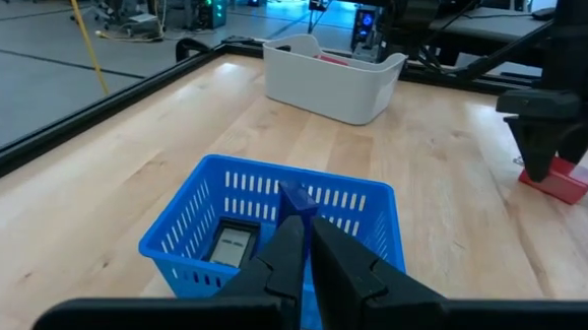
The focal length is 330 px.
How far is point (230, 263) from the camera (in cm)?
23.8
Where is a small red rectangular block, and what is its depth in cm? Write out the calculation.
Position in the image: (569, 182)
Opposite edges: (550, 194), (566, 161)
Size in pixels = √((566 - 550)² + (194 - 161)²) = 37 px
Physical size ≈ 4.2 cm
Distance = focal length · physical size / size in pixels = 330 · 4.2 / 37 = 37.5 cm
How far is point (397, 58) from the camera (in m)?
0.511
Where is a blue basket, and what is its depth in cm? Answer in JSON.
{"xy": [230, 188], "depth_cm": 28.1}
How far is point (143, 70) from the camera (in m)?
2.927
